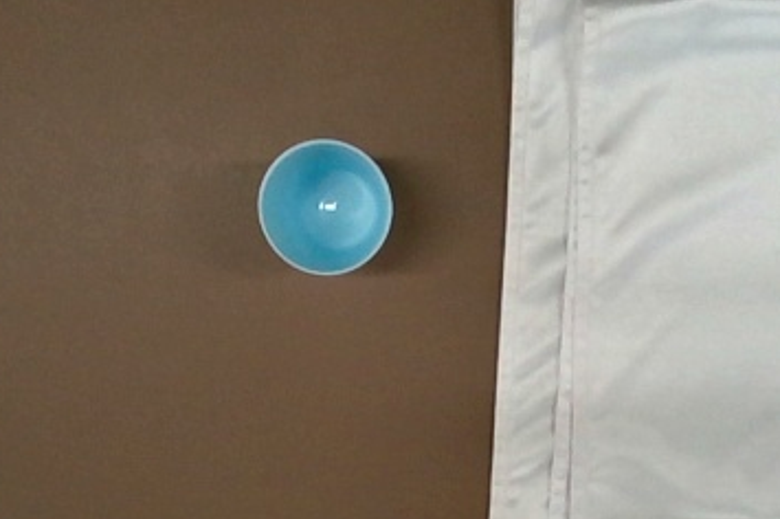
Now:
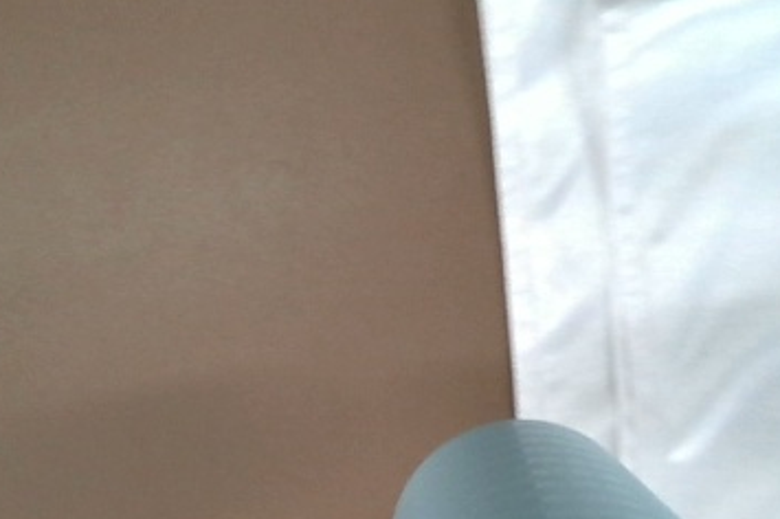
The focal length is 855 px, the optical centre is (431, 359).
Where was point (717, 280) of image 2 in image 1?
[635, 181]
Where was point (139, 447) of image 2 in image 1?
[258, 245]
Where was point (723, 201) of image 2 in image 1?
[644, 133]
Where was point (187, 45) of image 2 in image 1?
out of view
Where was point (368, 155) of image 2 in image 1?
[433, 76]
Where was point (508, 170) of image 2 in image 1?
[518, 96]
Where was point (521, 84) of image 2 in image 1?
[533, 45]
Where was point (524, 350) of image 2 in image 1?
[513, 210]
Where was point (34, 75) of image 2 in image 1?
out of view
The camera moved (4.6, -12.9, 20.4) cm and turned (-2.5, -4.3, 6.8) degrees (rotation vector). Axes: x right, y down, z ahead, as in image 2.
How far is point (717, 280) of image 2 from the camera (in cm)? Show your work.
In image 1: (635, 181)
Lens distortion: small
With the camera's turn undone = (635, 181) rotated by (2.5, 4.3, -6.8) degrees = (681, 110)
Shift in y = 110 - 280 = -170 px
Pixels from centre = 110 - 359 = -249 px
Depth = (focal length * move down - pixels from centre * move ahead) / shift = (855 * (-12.9) - (-249) * 20.4) / (-170) = (-11029.5 - (-5079.6)) / (-170) = -5949.9 / (-170) = 35.0 cm
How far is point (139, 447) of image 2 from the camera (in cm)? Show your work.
In image 1: (258, 245)
Lens distortion: small
With the camera's turn undone = (258, 245) rotated by (2.5, 4.3, -6.8) degrees = (309, 226)
Shift in y = 226 - 447 = -221 px
Pixels from centre = 226 - 359 = -133 px
Depth = (focal length * move down - pixels from centre * move ahead) / shift = (855 * (-12.9) - (-133) * 20.4) / (-221) = (-11029.5 - (-2713.2)) / (-221) = -8316.3 / (-221) = 37.6 cm
